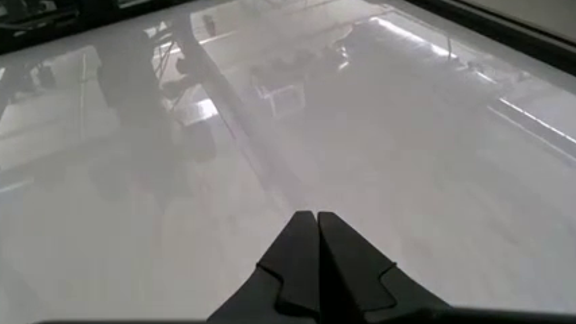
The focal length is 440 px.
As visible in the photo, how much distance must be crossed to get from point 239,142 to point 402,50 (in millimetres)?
219

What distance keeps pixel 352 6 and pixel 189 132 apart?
0.338 m

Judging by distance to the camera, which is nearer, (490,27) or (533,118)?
(533,118)

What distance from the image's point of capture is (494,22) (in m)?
0.466

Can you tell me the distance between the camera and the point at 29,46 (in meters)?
0.632

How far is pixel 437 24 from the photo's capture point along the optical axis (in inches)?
20.29

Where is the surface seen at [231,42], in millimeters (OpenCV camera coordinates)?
(-72, -151, 546)

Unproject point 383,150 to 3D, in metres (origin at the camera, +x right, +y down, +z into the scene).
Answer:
(0.072, -0.009, 0.336)

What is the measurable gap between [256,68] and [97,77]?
0.197 metres

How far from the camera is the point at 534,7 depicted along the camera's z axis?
2.455 m

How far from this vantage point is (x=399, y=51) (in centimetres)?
46.7

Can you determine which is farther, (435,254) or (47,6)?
(47,6)

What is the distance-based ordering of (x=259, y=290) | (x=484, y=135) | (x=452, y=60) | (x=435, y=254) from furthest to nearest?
(x=452, y=60)
(x=484, y=135)
(x=435, y=254)
(x=259, y=290)

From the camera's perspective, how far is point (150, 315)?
0.237 m

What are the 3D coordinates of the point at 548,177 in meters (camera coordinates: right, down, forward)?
(0.169, 0.010, 0.293)

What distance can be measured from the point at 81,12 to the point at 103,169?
40.3 cm

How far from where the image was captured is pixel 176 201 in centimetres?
31.3

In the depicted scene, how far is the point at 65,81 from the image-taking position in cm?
50.9

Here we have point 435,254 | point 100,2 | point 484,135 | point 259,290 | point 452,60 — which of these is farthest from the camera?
point 100,2

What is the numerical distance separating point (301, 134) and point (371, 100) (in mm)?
78

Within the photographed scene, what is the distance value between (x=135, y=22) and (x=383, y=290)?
0.694 m

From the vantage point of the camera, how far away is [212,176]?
0.331 metres

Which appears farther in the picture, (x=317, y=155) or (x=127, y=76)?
(x=127, y=76)
